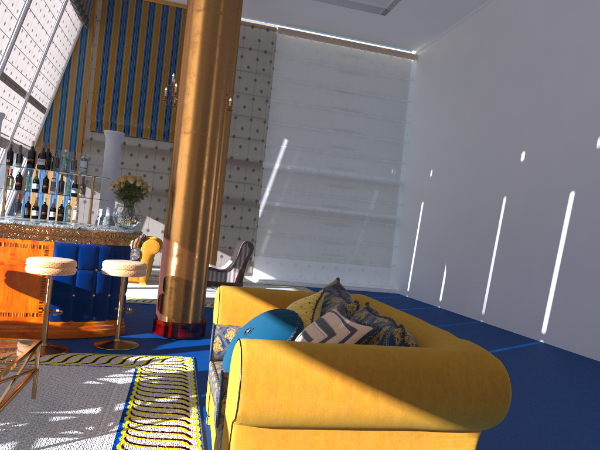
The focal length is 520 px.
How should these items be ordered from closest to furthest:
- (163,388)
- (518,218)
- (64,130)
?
1. (163,388)
2. (518,218)
3. (64,130)

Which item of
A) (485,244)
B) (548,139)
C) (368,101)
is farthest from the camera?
(368,101)

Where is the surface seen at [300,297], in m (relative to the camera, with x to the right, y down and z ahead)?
(-0.07, 0.43, 3.31)

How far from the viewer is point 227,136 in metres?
9.96

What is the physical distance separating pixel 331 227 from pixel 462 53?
15.2 feet

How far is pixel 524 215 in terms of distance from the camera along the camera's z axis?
8.08m

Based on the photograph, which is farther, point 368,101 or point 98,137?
point 368,101

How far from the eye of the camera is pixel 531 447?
3314 mm

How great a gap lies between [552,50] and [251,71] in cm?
641

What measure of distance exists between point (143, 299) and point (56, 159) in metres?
2.31

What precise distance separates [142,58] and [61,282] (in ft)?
24.7

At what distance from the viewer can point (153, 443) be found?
110 inches

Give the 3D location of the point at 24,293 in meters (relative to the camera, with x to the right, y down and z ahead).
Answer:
(-2.60, 0.57, 4.71)

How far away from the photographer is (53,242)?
15.7 feet

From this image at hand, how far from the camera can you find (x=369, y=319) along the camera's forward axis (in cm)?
237

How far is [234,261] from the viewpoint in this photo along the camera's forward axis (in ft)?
27.0

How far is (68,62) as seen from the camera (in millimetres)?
10779

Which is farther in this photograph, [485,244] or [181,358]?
[485,244]

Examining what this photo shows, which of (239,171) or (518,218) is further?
(239,171)

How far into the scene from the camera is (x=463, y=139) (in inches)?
397

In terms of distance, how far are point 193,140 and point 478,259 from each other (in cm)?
586

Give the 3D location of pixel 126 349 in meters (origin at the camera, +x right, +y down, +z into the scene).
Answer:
(-1.66, 1.07, 4.68)

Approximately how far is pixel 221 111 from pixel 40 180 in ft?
7.54
